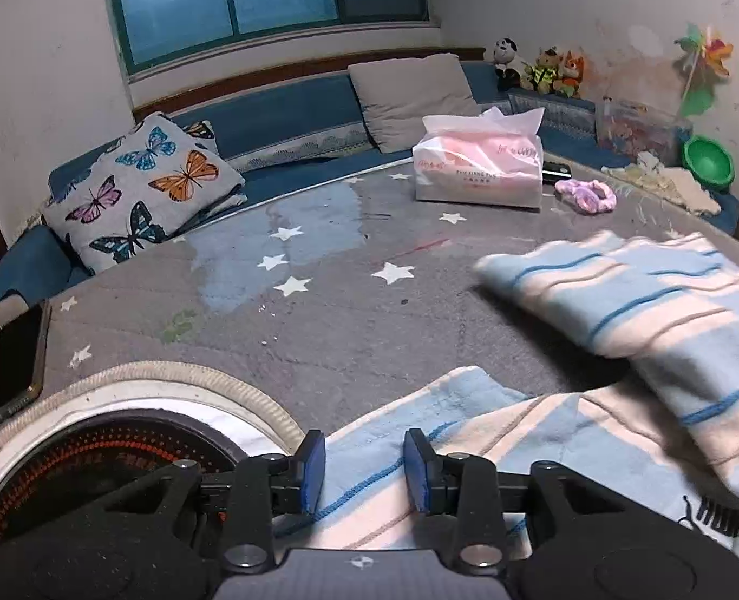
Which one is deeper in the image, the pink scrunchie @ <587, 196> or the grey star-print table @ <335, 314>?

The pink scrunchie is further.

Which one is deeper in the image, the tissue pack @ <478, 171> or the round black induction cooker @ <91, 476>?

The tissue pack is further.

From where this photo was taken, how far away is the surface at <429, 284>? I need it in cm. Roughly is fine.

Roughly 27 cm.

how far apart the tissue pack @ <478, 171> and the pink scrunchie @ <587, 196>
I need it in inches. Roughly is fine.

Around 4 in, point to point.

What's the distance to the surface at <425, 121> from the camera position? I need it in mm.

About 366 mm from the camera.

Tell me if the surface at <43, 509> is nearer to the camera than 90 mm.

nope

